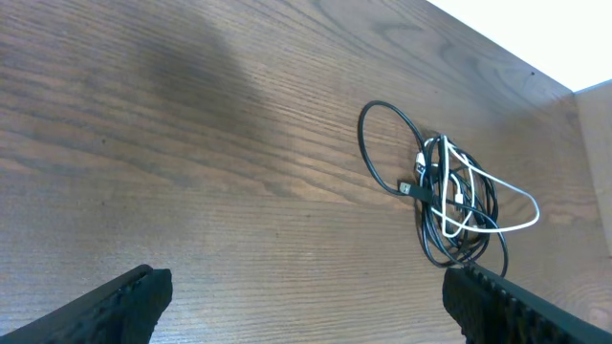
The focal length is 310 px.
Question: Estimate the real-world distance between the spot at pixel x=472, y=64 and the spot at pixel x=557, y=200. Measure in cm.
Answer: ~32.9 cm

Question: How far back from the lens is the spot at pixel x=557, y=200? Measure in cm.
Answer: I'd say 61.3 cm.

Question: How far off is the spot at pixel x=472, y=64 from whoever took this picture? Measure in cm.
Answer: Looks like 54.4 cm.

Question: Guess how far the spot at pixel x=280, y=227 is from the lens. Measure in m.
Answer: 0.289 m.

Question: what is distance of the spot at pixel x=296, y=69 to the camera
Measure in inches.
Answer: Looks like 13.2 in.

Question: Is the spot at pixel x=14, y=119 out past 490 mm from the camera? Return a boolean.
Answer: False

